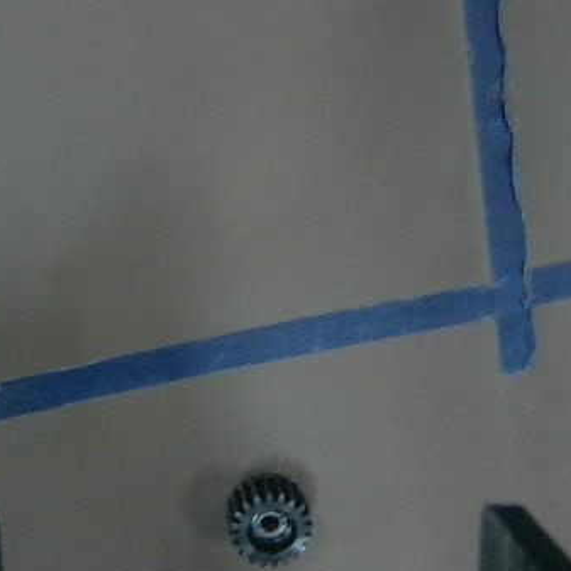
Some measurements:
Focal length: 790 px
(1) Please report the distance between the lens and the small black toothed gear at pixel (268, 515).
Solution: 23.6cm.
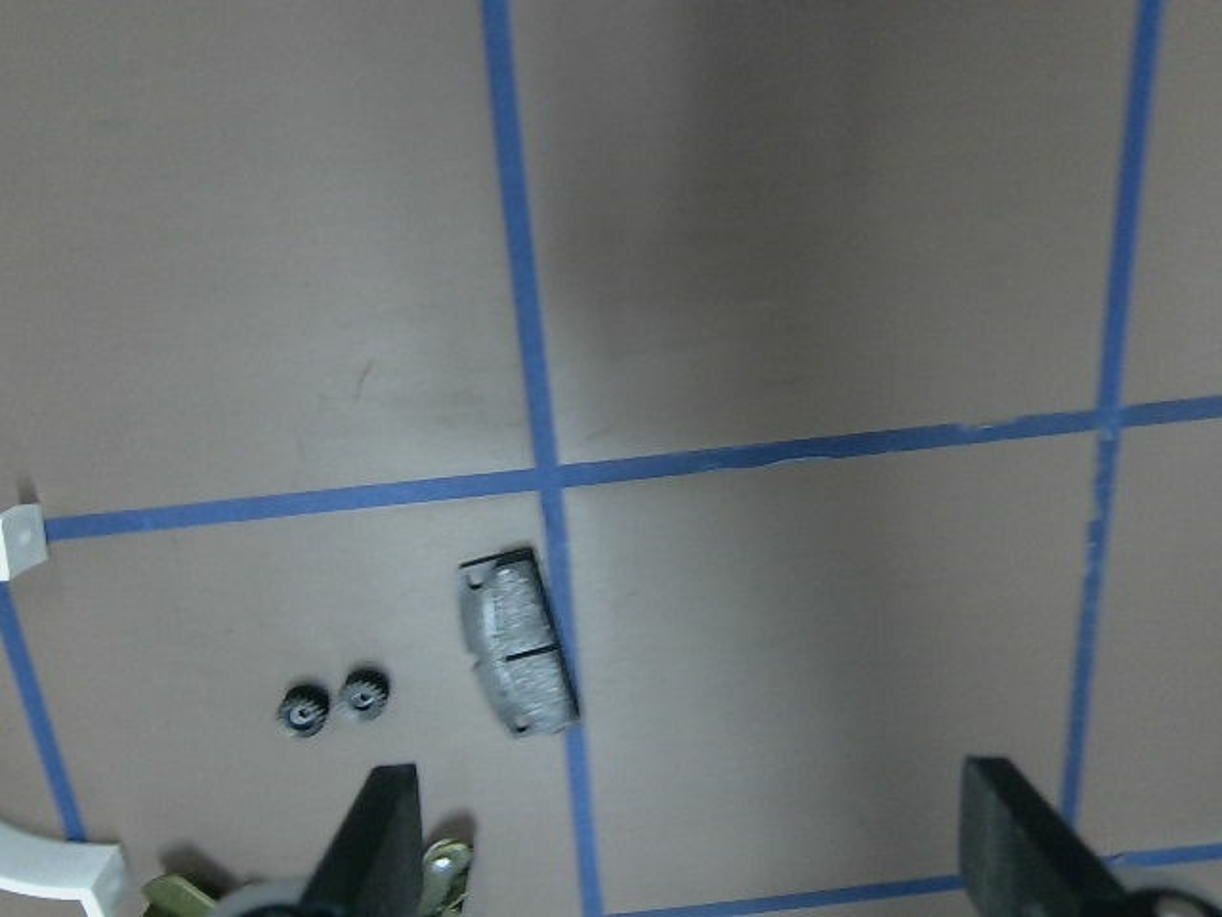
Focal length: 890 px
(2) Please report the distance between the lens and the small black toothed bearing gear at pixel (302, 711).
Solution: 42.7cm.
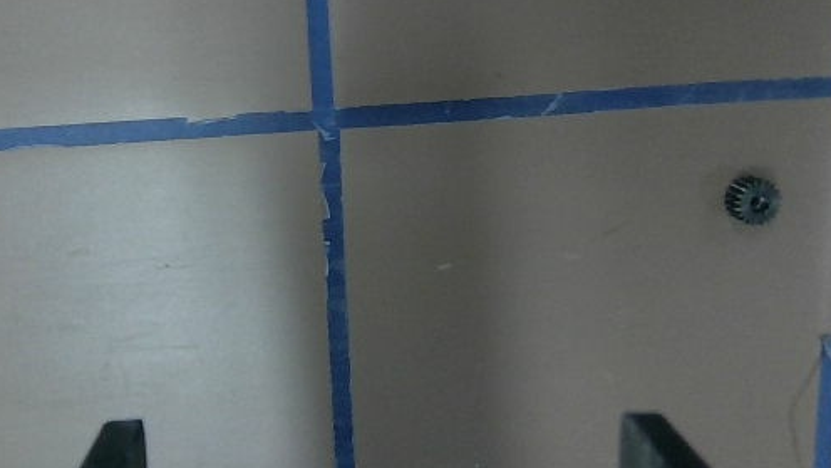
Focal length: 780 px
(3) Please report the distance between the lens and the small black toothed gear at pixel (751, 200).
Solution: 37.4cm.
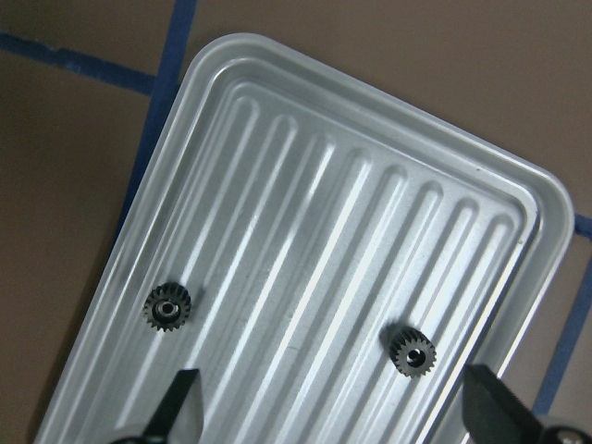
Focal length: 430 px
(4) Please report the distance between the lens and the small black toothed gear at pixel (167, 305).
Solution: 21.3cm.
